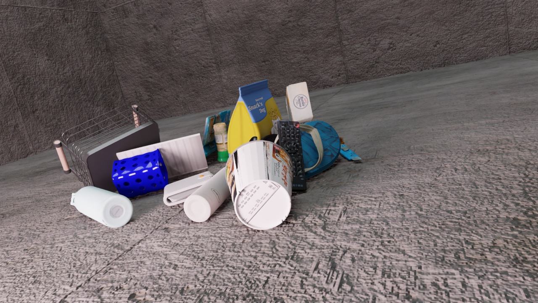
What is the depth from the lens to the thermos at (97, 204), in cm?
82.6
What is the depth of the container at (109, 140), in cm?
103.4
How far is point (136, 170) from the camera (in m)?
0.918
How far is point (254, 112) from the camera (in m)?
0.964
